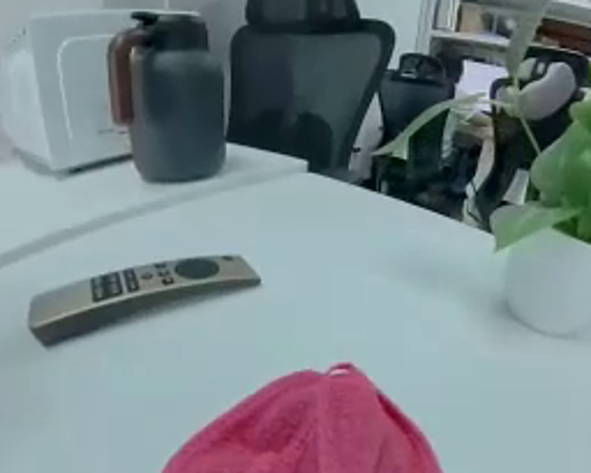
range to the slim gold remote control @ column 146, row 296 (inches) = 9.2
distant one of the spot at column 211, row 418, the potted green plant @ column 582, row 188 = potted green plant @ column 582, row 188
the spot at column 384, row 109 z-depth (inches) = 83.4
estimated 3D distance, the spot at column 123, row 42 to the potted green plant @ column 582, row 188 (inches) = 17.9
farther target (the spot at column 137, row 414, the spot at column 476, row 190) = spot at column 476, row 190
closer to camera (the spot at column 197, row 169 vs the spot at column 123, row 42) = spot at column 123, row 42
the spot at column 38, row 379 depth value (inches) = 6.9
